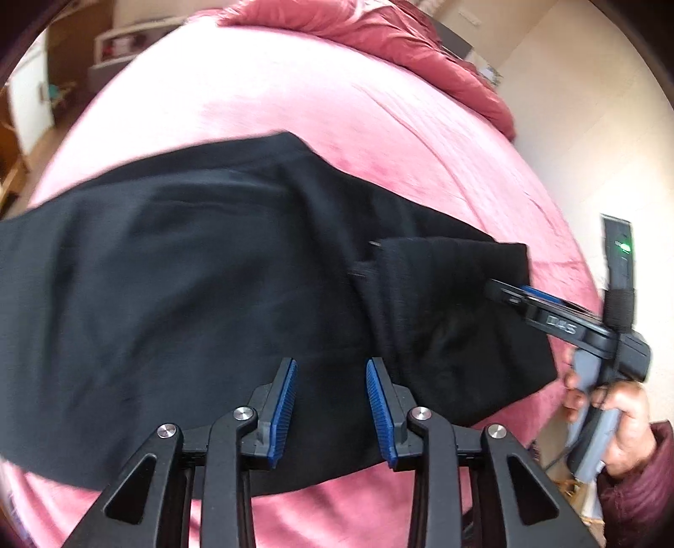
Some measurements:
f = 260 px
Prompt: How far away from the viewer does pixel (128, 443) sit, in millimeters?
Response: ~103 mm.

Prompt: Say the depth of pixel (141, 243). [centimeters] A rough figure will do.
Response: ~15 cm.

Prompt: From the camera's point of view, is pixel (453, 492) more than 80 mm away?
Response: Nope.

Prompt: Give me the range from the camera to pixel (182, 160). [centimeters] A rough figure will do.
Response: ~18 cm.

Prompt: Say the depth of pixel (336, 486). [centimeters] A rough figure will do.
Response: ~15 cm.

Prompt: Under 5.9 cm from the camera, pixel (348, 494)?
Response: Nope.

